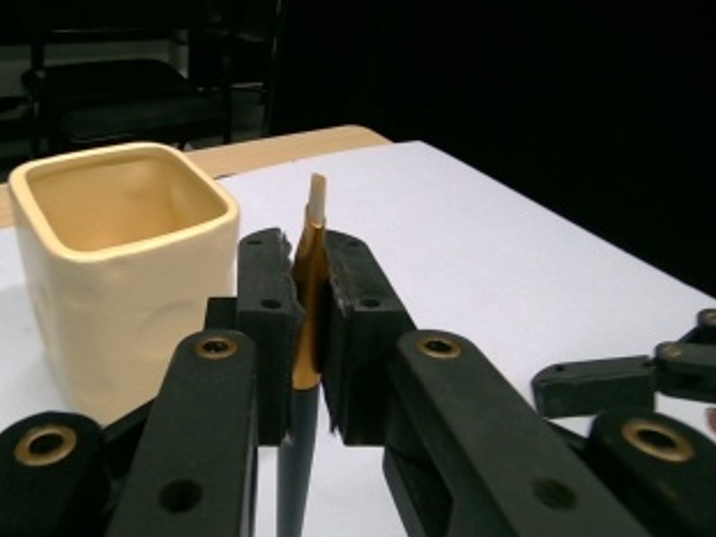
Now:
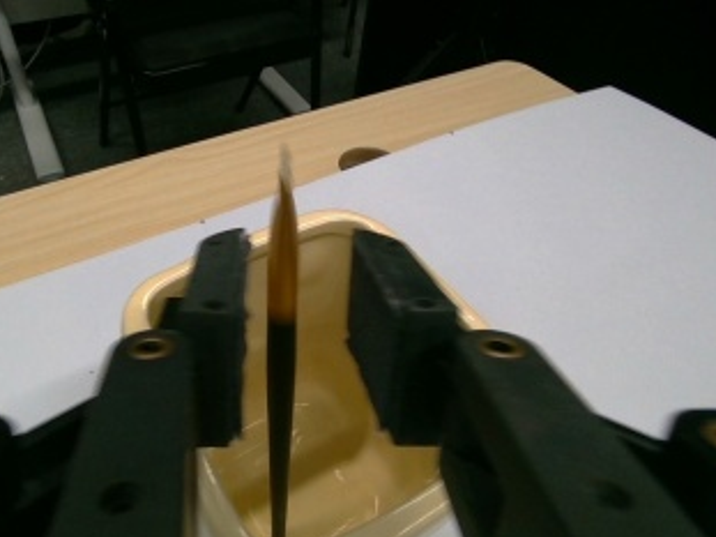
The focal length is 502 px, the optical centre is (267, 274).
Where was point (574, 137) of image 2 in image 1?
[384, 168]
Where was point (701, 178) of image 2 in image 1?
[468, 195]
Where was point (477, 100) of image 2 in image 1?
[324, 147]
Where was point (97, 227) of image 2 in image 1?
[8, 217]
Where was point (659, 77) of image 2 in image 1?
[497, 156]
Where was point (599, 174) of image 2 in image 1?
[397, 190]
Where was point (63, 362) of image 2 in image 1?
out of view
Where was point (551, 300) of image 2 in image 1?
hidden
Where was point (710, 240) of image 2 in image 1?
[464, 230]
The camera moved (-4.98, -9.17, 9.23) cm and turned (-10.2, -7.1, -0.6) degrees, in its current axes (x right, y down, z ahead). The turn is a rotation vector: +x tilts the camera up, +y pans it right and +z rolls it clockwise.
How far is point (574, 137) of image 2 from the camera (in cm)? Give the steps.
Match in image 1: (384, 168)
Lens distortion: small
With the camera's turn undone = (384, 168) rotated by (10.2, 7.1, 0.6) degrees = (463, 65)
Parallax in x = 463 - 574 = -111 px
Pixels from centre = 463 - 267 = 196 px
Depth = (focal length · move right - pixels from centre · move ahead) / parallax = (502 · (-4.98) - 196 · 9.23) / (-111) = (-2499.96 - 1809.08) / (-111) = -4309.04 / (-111) = 38.8 cm
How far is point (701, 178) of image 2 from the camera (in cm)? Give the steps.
Match in image 1: (468, 195)
Lens distortion: small
With the camera's turn undone = (468, 195) rotated by (10.2, 7.1, 0.6) degrees = (558, 94)
Parallax in x = 558 - 701 = -143 px
Pixels from centre = 558 - 267 = 291 px
Depth = (focal length · move right - pixels from centre · move ahead) / parallax = (502 · (-4.98) - 291 · 9.23) / (-143) = (-2499.96 - 2685.93) / (-143) = -5185.89 / (-143) = 36.3 cm
